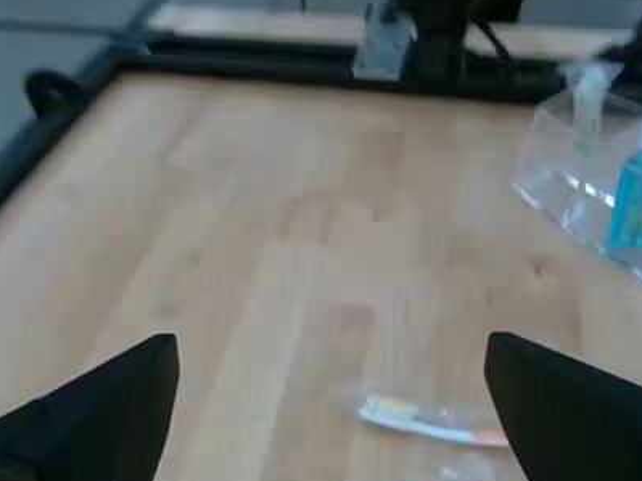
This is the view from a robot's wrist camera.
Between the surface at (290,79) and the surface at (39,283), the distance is 0.342 meters.
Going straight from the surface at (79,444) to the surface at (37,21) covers 3.194 meters.
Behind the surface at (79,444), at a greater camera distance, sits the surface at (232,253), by 0.354 meters.
